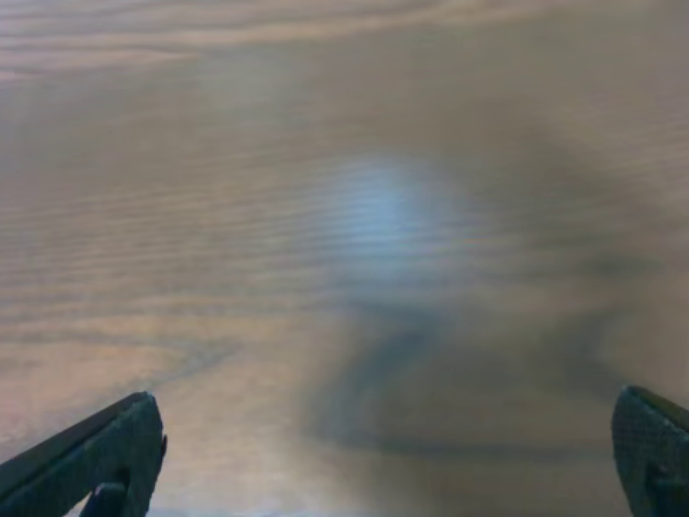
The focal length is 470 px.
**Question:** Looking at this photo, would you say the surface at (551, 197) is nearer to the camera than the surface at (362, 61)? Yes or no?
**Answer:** yes

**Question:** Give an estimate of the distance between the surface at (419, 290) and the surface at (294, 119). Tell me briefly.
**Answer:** It's about 11.6 cm.

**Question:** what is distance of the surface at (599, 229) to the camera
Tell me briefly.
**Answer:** I'd say 19.6 cm.

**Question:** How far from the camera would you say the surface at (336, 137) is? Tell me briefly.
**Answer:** The depth is 23.8 cm.

